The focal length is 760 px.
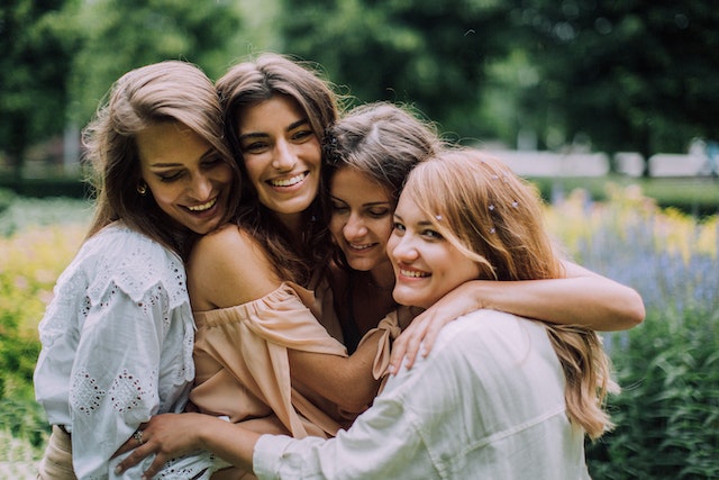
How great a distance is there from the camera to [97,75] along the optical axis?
1526 centimetres

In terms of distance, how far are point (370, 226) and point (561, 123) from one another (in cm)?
1507

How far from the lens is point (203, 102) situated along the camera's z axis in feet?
8.56

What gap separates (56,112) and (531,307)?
17181mm

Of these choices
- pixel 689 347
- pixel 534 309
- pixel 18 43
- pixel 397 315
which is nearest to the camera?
pixel 534 309

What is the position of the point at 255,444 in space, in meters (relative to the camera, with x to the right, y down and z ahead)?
(-0.31, 0.61, 2.26)

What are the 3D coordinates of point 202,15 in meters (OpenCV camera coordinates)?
(-3.24, -4.65, 15.63)

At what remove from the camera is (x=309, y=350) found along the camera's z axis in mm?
2443

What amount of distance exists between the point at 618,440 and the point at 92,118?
2.78m

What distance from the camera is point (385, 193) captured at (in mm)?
2676

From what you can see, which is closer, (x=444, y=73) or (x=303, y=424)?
(x=303, y=424)

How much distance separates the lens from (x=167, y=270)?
2406 mm

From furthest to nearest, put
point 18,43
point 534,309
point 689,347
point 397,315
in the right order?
1. point 18,43
2. point 689,347
3. point 397,315
4. point 534,309

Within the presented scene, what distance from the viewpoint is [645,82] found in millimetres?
14555

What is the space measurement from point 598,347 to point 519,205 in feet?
1.69

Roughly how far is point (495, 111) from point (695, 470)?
31.5 metres

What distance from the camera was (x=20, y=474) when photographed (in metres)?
3.04

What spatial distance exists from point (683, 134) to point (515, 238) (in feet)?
44.1

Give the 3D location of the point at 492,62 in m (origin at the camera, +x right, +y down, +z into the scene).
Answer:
(3.09, -4.12, 17.53)

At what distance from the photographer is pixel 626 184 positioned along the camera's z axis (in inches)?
491

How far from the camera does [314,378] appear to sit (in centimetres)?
246

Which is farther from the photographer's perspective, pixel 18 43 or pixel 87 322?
pixel 18 43
